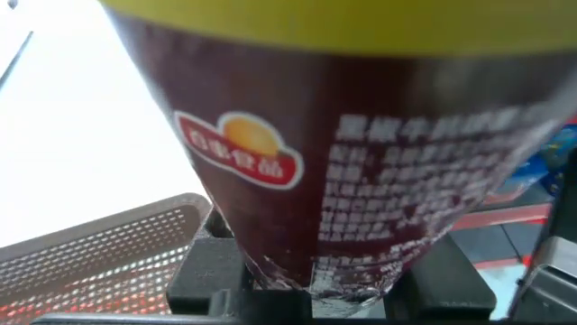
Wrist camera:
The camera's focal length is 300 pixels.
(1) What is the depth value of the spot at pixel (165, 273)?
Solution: Roughly 0.391 m from the viewpoint.
